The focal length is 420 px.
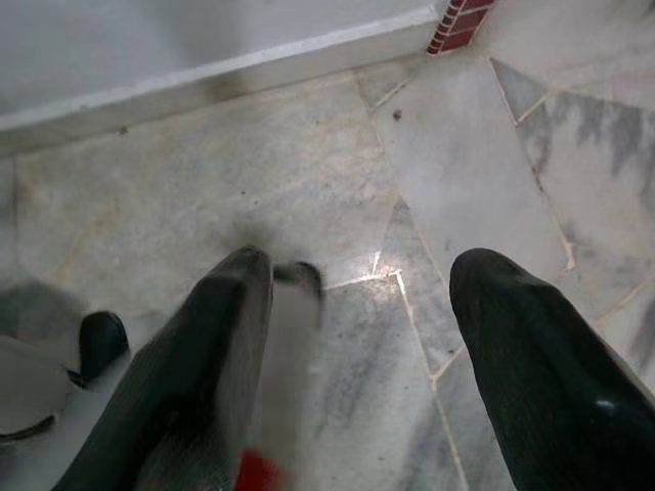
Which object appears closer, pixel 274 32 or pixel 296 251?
pixel 274 32

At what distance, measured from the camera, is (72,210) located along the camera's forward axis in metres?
0.663

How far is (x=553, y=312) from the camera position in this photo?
0.068m

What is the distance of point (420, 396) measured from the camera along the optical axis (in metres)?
0.631

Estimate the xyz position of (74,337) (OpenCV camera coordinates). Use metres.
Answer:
(-0.390, 0.150, 0.649)

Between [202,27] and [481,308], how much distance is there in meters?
0.523

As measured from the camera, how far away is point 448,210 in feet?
2.168

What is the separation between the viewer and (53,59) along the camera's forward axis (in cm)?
48.9

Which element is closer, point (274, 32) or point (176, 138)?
point (274, 32)

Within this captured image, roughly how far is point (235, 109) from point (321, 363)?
0.420 metres

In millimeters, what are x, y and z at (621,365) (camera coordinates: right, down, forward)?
(42, 18, 60)

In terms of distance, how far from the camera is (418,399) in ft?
2.067

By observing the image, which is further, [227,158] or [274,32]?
[227,158]

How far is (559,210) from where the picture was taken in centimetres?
66.8

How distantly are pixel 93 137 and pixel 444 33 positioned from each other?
562 millimetres

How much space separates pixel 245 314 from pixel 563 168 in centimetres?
72.9

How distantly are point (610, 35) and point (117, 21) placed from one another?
2.403 feet

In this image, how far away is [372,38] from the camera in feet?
1.977

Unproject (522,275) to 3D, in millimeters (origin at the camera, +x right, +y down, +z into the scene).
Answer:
(38, 7, 81)

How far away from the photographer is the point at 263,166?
26.26 inches

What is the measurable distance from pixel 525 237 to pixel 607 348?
25.92 inches
